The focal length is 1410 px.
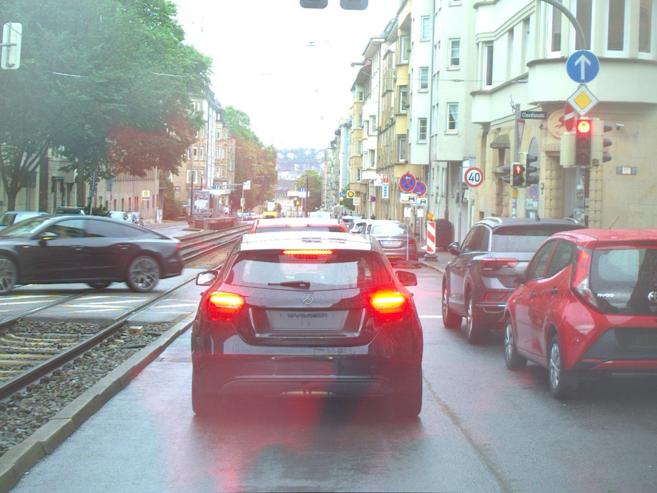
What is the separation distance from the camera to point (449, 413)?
1031 centimetres

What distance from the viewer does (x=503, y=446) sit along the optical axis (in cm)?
970

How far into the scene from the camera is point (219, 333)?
34.0 ft

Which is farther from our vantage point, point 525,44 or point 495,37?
point 495,37

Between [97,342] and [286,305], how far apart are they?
332 inches

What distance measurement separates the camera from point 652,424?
11532 mm

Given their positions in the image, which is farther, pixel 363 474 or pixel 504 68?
pixel 504 68

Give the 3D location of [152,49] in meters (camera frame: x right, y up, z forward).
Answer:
(-7.93, 8.84, 63.64)

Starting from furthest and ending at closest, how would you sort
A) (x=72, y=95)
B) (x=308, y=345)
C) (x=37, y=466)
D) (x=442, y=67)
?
(x=442, y=67) > (x=72, y=95) > (x=308, y=345) > (x=37, y=466)

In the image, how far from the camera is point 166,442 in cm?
978

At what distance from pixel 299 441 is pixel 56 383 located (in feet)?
13.2

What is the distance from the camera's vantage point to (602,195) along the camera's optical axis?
37027 millimetres

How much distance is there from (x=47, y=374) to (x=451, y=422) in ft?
14.8

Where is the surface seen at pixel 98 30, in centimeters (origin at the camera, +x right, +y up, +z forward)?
(-982, 917, 6010)

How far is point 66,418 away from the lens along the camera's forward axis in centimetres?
1058

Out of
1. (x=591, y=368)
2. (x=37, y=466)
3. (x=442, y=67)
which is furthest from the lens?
(x=442, y=67)

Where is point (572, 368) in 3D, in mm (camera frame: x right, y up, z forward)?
(2061, -1023, 11909)

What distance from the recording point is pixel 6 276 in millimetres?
24851

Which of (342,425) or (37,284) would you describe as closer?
(342,425)

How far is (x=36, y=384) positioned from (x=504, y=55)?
130 ft

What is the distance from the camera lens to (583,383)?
38.8ft

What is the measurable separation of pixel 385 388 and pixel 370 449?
1.50 ft

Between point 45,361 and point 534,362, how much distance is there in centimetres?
538
